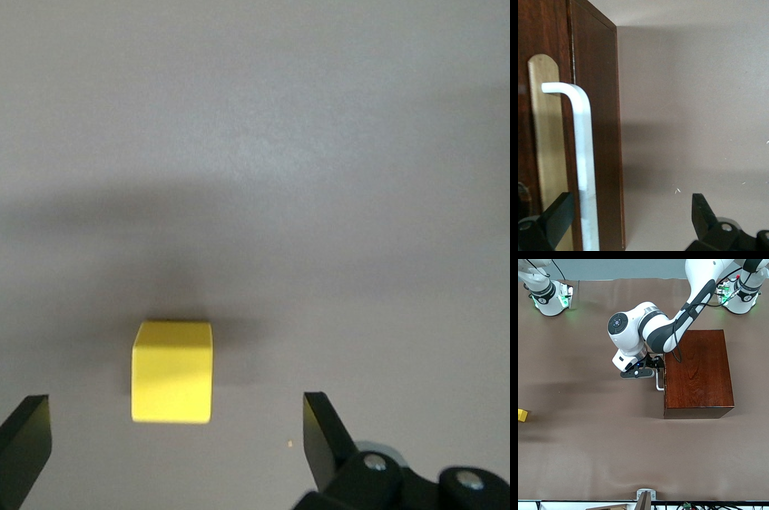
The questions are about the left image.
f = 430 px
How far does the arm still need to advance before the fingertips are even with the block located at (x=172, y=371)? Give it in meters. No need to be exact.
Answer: 0.10 meters
